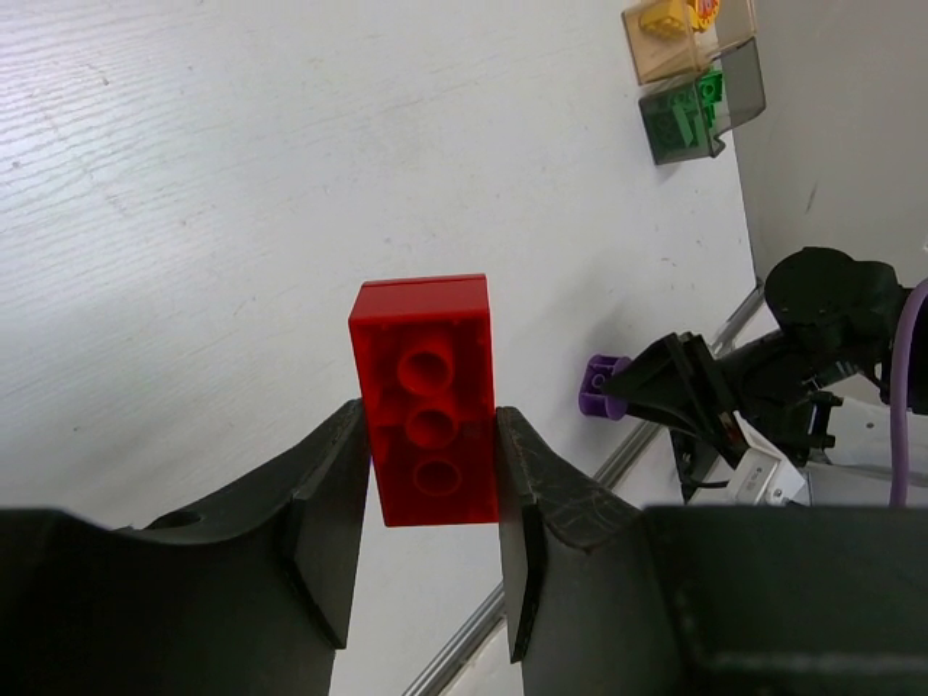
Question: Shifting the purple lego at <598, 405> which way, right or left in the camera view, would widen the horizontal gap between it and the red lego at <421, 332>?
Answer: Right

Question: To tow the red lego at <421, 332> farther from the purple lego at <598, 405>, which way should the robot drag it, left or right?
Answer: Left

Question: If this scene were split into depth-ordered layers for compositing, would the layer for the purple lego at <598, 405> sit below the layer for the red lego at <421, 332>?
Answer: Yes

